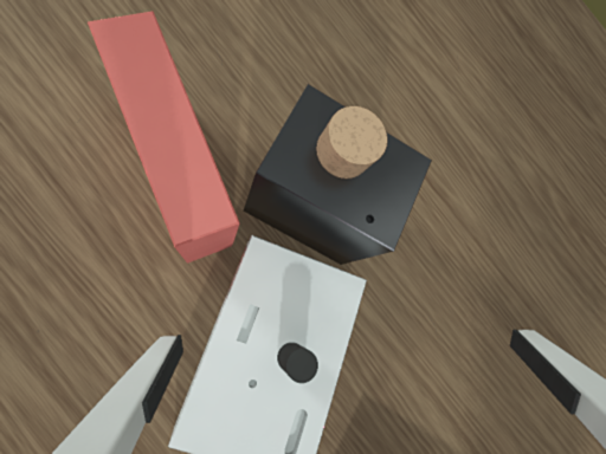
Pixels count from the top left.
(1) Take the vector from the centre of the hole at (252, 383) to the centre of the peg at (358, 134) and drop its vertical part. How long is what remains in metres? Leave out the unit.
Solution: 0.12
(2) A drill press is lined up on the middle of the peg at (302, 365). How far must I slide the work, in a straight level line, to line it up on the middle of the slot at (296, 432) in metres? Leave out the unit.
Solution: 0.04
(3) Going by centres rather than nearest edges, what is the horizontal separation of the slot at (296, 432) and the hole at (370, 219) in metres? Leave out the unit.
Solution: 0.11
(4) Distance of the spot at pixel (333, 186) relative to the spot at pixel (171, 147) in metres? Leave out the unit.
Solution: 0.07
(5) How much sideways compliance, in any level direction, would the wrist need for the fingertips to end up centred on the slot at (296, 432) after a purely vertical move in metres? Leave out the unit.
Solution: 0.05
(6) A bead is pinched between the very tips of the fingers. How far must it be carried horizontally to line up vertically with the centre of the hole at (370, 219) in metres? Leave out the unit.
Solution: 0.06
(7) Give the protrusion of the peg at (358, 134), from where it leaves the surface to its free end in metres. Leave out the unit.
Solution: 0.02
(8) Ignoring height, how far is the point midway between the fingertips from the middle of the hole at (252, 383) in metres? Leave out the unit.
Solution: 0.04
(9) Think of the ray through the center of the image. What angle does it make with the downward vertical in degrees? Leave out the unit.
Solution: 18
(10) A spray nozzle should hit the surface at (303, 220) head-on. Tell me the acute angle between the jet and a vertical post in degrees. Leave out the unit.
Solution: 90
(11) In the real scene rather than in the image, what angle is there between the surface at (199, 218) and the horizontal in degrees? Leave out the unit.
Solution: 0
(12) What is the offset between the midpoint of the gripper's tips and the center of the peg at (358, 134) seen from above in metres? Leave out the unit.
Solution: 0.08
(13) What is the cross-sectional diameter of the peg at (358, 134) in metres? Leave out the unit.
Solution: 0.03
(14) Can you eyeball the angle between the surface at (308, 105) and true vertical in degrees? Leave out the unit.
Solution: 90
